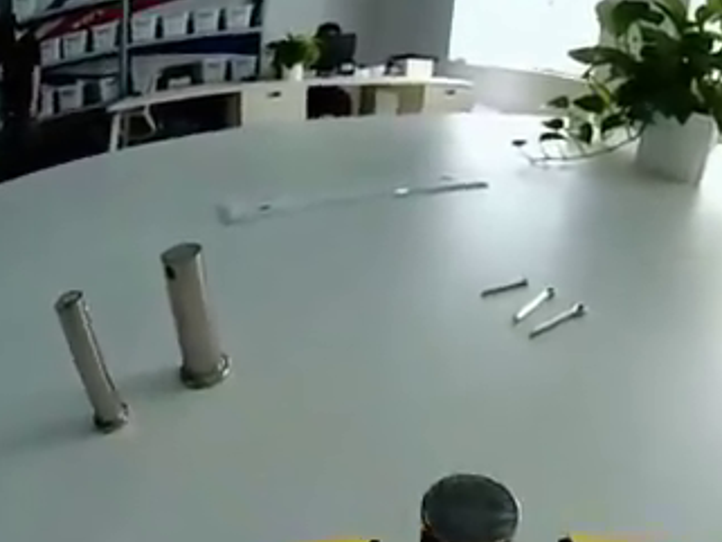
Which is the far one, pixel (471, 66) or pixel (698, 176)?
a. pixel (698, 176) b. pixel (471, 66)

b

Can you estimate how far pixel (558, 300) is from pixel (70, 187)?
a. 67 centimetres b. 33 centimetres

a

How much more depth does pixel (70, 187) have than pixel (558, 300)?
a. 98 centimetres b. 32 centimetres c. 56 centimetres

b

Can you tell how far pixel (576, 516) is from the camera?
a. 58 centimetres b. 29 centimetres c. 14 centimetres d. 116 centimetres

c

